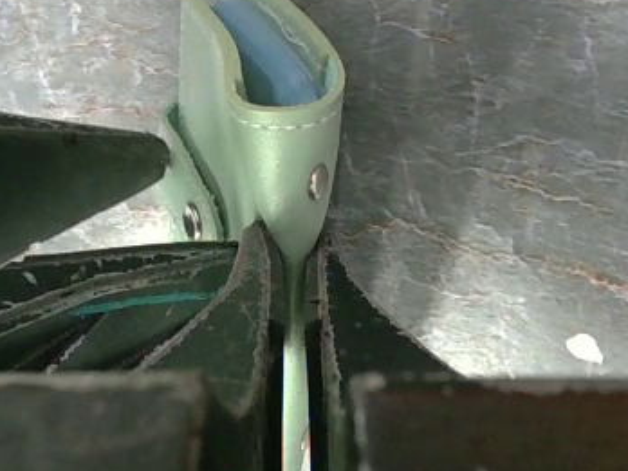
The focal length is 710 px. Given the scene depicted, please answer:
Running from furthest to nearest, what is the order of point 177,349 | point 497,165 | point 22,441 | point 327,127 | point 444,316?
point 444,316 > point 497,165 > point 327,127 > point 177,349 > point 22,441

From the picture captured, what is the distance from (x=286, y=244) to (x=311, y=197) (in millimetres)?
11

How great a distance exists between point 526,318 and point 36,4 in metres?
0.183

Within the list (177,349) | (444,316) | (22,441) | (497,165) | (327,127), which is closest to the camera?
(22,441)

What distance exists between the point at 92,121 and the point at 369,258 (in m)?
0.112

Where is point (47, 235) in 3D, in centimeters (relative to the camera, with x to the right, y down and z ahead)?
(-6.6, 0.0, 17.4)

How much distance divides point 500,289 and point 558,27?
0.058 metres

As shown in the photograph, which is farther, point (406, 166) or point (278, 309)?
point (406, 166)

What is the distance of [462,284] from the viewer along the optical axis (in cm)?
16.2

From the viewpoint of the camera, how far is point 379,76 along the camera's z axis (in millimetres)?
155

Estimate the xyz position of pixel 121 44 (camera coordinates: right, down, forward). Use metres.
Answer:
(-0.058, -0.058, 0.208)

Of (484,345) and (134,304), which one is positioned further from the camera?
(484,345)

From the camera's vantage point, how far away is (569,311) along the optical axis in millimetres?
148

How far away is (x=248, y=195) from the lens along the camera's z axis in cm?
13.4

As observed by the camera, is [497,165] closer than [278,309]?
No

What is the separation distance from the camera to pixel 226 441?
43 millimetres

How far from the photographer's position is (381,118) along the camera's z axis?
159 mm

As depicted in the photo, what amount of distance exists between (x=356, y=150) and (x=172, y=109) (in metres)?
0.058

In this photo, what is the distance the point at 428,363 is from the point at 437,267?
3.24 inches

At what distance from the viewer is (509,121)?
0.140m

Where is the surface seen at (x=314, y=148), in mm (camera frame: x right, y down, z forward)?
(0, -15, 120)

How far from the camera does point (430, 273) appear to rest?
0.546 feet

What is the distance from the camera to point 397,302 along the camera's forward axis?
176mm
